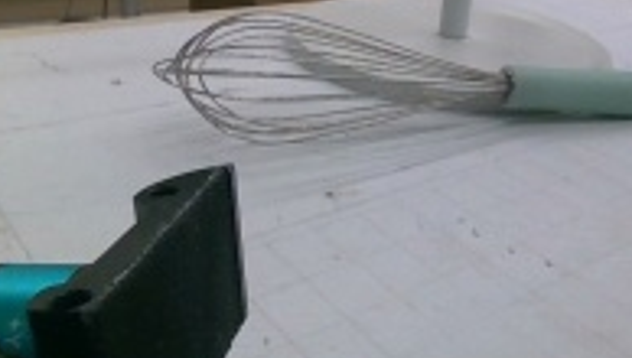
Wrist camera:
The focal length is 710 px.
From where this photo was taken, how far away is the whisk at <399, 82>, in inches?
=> 14.8 inches
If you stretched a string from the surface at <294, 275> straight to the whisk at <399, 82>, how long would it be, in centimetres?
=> 16.9 centimetres
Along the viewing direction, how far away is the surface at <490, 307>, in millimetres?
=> 223 millimetres
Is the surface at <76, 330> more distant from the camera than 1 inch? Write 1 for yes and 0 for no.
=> 1
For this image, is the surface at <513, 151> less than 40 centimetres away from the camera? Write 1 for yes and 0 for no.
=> 1
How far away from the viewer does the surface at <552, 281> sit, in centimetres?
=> 23.7 centimetres
